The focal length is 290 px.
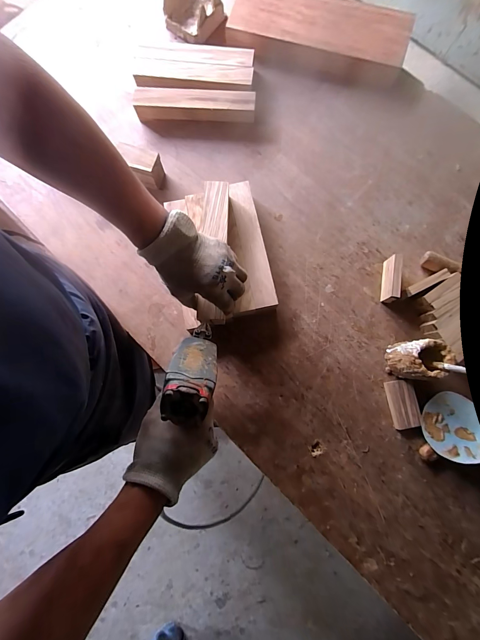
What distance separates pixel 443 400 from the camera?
52.4cm

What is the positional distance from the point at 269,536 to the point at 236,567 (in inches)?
6.84

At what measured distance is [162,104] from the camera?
603mm

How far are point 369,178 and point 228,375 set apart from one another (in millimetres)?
494

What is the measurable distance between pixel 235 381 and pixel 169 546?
1030 mm

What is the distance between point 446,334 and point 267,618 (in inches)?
51.60

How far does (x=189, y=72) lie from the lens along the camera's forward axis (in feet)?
2.006

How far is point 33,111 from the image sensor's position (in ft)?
0.851

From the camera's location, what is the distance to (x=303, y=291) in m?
0.572

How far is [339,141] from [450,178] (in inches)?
9.33

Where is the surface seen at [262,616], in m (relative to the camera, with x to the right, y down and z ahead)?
(0.087, 1.141, 1.128)

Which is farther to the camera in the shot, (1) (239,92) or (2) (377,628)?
(2) (377,628)

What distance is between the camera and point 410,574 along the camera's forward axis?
1.564ft

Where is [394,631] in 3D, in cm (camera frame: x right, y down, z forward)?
(52.9, 106.6, 100.3)

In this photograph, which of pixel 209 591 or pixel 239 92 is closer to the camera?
pixel 239 92

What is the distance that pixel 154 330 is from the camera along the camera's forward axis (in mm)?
555

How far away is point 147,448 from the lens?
13.32 inches

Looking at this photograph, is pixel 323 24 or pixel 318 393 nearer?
pixel 318 393

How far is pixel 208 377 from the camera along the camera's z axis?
329 millimetres

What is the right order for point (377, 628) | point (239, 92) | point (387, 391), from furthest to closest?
point (377, 628)
point (239, 92)
point (387, 391)

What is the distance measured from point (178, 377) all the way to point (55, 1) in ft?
3.202

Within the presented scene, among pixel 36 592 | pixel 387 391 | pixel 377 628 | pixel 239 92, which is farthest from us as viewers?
pixel 377 628

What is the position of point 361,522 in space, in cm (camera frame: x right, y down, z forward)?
(20.5, 34.1, 49.3)
